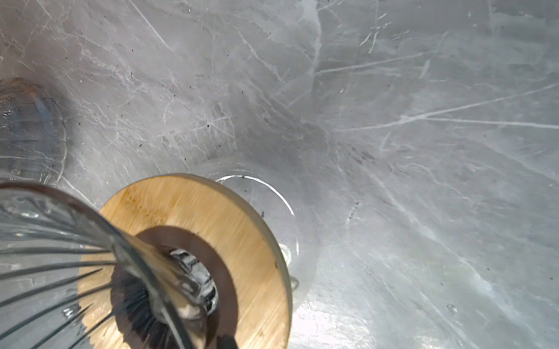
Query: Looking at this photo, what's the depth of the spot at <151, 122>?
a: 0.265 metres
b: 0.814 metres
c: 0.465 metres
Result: a
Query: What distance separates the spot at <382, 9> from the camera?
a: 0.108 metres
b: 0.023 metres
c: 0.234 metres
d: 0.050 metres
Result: c
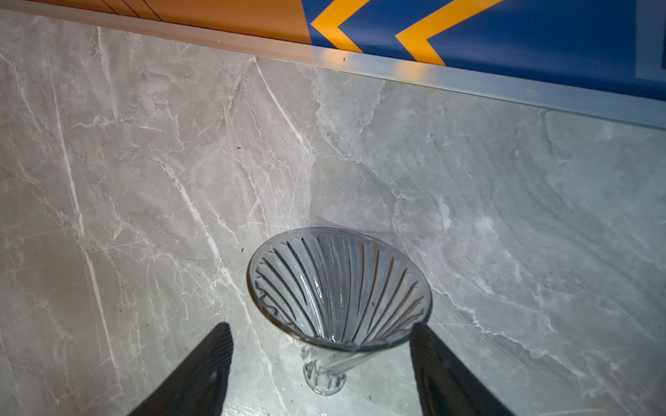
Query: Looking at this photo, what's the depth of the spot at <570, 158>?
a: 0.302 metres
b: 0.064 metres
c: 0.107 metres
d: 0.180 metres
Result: d
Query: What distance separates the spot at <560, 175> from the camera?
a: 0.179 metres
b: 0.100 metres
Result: a
